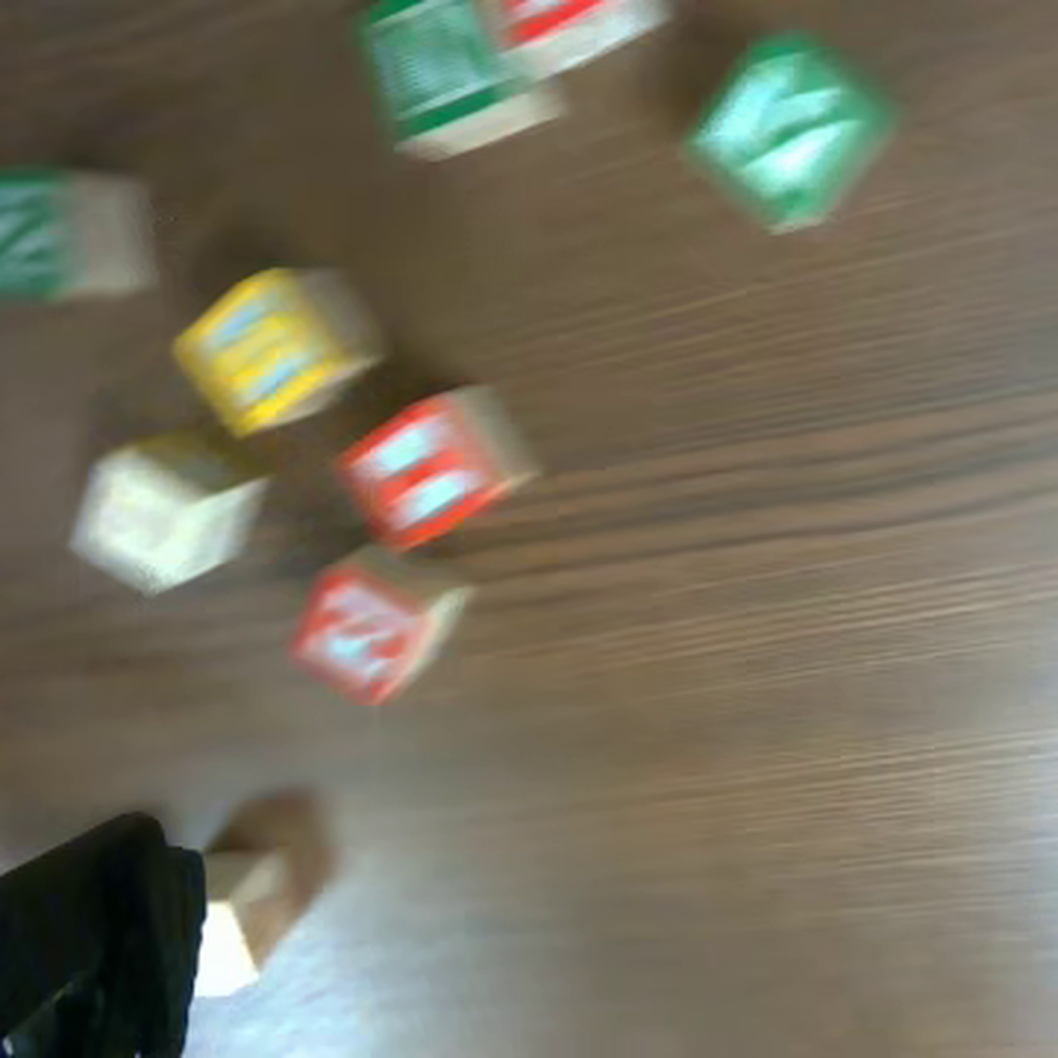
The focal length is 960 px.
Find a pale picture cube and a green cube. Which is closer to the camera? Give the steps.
Pale picture cube: at (171, 501), depth ≈ 26.1 cm
Green cube: at (459, 92), depth ≈ 22.1 cm
Compare the depths: 22.1 < 26.1
Closer to the camera: green cube
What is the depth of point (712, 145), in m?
0.21
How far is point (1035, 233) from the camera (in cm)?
23.4
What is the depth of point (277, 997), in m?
0.34
